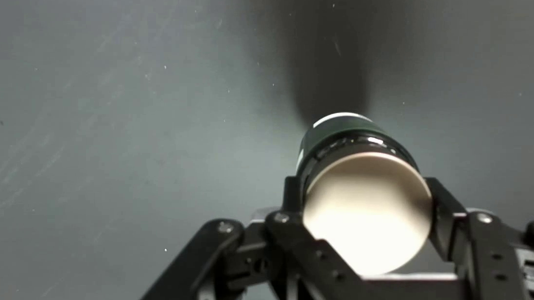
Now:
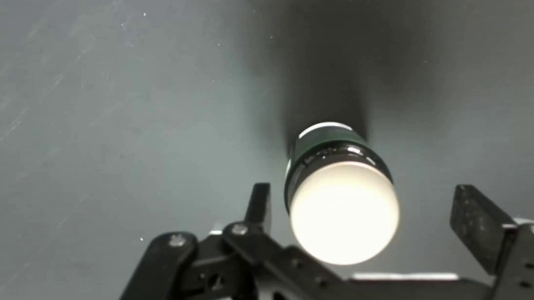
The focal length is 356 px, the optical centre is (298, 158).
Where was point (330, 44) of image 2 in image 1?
[323, 89]
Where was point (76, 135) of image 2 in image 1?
[108, 166]
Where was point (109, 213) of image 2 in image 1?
[137, 229]
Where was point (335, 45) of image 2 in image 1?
[328, 90]
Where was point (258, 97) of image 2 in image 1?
[263, 133]
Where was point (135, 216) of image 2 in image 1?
[160, 231]
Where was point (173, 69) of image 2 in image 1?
[190, 111]
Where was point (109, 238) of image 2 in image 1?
[138, 249]
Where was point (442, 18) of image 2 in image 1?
[418, 67]
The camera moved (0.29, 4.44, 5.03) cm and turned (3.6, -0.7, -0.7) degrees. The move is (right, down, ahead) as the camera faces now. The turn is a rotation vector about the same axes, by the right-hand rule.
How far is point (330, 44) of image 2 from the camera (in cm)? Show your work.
Match in image 1: (323, 89)
Lens distortion: small
With the camera's turn undone = (323, 89) rotated by (-3.6, 0.7, 0.7) degrees = (328, 112)
Disparity in y = 112 - 44 = 68 px
Pixels from centre = 112 - 158 = -46 px
Depth = (focal length × move down - pixels from centre × move ahead) / disparity = (356 × 4.44 - (-46) × 5.03) / 68 = (1580.64 - (-231.38)) / 68 = 1812.02 / 68 = 26.6 cm
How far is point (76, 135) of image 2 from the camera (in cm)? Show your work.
Match in image 1: (108, 166)
Lens distortion: small
With the camera's turn undone = (108, 166) rotated by (-3.6, 0.7, 0.7) degrees = (113, 186)
Disparity in y = 186 - 135 = 51 px
Pixels from centre = 186 - 158 = 28 px
Depth = (focal length × move down - pixels from centre × move ahead) / disparity = (356 × 4.44 - 28 × 5.03) / 51 = (1580.64 - 140.84) / 51 = 1439.8 / 51 = 28.2 cm
